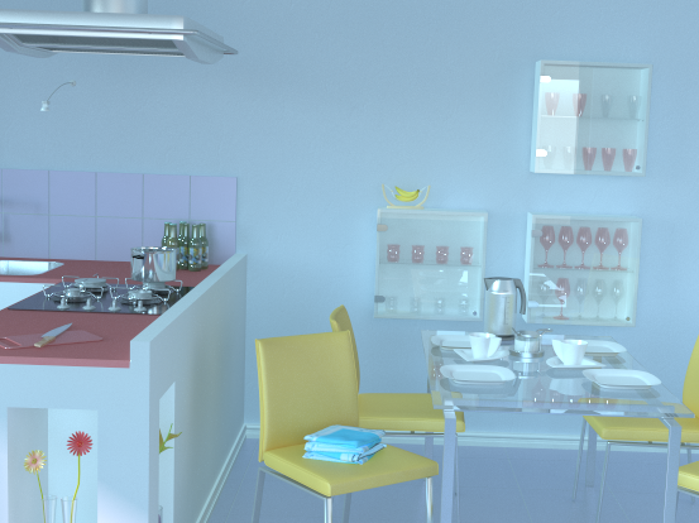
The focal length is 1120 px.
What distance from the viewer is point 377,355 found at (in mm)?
4798

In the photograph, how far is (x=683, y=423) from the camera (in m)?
3.82

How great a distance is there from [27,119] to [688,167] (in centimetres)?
277

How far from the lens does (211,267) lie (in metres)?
4.67

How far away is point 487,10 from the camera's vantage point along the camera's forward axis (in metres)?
4.61

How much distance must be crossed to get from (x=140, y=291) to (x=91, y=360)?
0.92m

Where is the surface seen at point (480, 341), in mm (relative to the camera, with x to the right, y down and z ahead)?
(435, 266, 3690)

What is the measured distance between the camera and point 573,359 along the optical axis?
11.9 feet

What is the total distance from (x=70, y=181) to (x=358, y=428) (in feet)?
6.49

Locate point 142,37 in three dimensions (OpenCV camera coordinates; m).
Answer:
(-0.60, -0.65, 3.28)

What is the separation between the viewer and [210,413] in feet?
12.7

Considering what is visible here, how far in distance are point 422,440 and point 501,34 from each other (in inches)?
68.8

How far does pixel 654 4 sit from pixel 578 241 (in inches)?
40.5

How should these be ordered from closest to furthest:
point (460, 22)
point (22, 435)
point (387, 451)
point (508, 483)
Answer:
1. point (22, 435)
2. point (387, 451)
3. point (508, 483)
4. point (460, 22)

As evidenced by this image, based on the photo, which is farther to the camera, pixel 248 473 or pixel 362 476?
pixel 248 473

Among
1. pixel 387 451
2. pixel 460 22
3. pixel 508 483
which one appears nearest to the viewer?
pixel 387 451

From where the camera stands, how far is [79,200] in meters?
4.74

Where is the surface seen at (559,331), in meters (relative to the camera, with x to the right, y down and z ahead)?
(0.90, 0.30, 4.76)

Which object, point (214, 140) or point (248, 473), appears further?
point (214, 140)

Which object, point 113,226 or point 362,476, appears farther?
point 113,226

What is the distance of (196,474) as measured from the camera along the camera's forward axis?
3608 millimetres

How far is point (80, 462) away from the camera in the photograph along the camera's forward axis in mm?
3207

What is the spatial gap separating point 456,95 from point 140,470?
7.84 feet
